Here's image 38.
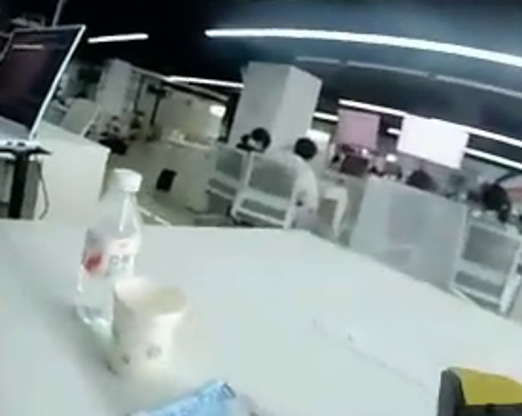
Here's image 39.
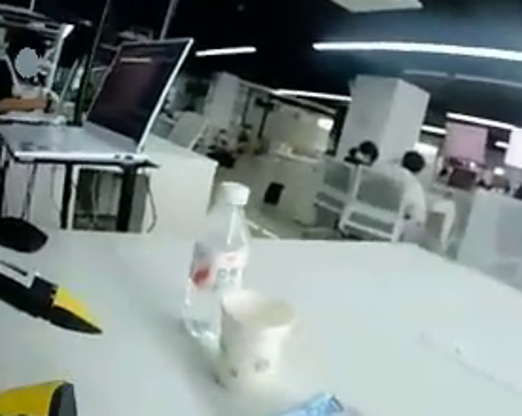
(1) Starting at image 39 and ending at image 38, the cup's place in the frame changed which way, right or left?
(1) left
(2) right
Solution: 1
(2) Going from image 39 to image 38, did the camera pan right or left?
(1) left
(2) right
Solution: 2
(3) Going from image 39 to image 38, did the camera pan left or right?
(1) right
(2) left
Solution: 1
